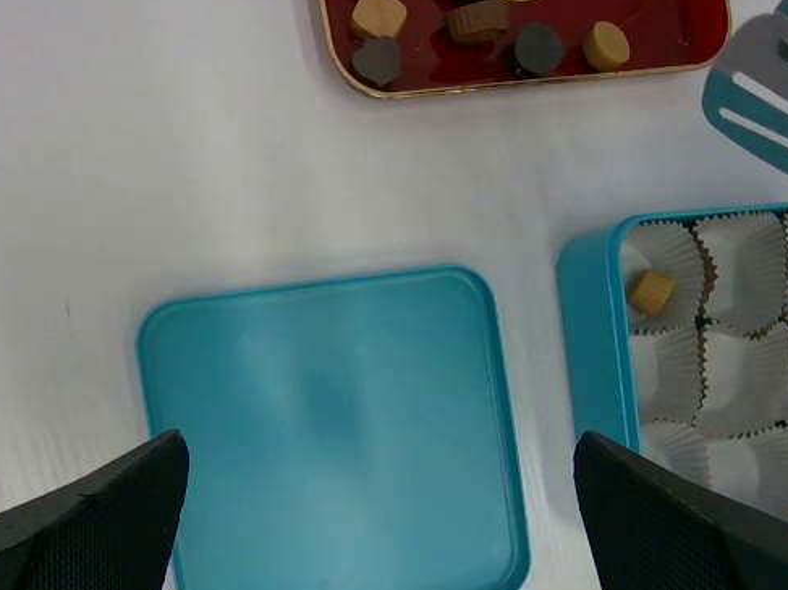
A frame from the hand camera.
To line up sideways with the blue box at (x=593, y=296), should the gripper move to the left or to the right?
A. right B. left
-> A
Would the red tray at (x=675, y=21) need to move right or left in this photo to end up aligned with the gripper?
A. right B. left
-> B
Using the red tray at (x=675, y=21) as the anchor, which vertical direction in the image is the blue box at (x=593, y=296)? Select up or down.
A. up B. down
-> B
